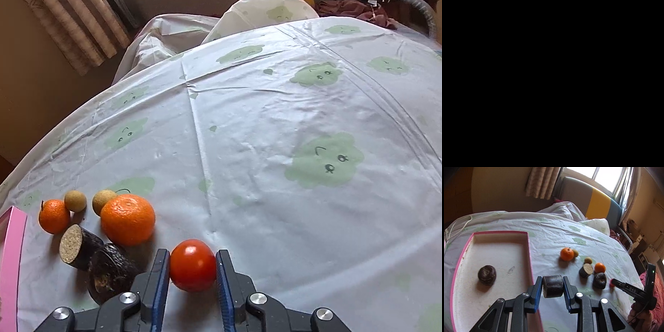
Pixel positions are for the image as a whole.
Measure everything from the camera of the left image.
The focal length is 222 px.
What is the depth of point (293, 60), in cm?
20.4
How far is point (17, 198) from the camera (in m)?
0.332
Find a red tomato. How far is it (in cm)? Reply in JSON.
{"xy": [193, 265], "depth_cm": 11.0}
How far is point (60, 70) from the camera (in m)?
0.916
